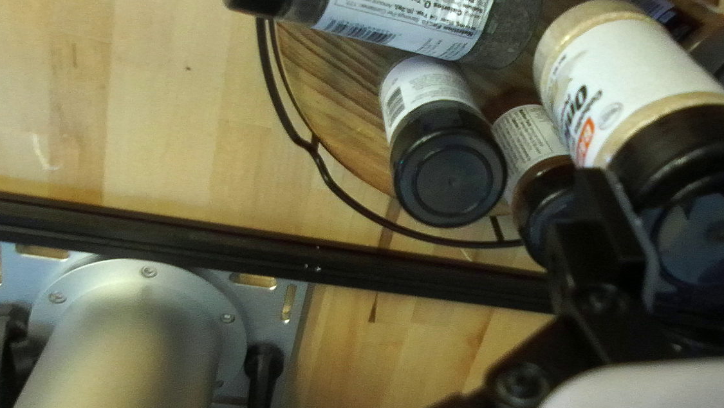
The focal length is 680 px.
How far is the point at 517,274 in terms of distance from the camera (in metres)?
0.44

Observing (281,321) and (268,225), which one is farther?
(281,321)

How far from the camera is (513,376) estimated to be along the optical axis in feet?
0.34

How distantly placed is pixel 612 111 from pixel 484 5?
11.7cm

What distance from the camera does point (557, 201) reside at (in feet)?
0.87

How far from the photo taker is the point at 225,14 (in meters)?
0.36

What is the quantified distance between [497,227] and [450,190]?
0.15 meters

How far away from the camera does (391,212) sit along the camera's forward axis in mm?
417

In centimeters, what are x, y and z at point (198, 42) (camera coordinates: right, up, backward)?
(-8.3, 8.4, -36.3)

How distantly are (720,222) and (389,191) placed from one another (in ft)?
0.89

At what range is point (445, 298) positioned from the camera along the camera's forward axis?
0.43 metres

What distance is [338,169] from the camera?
15.67 inches

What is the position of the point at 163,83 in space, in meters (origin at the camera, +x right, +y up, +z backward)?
(-0.104, 0.064, -0.374)

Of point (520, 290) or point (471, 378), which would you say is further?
point (471, 378)

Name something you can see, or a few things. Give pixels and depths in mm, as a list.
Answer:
- pale spice jar (636,80): 170 mm

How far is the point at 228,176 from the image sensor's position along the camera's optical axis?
403 millimetres

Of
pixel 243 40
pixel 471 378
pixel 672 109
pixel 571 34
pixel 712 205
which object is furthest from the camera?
pixel 471 378

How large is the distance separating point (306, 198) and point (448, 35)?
0.17 metres
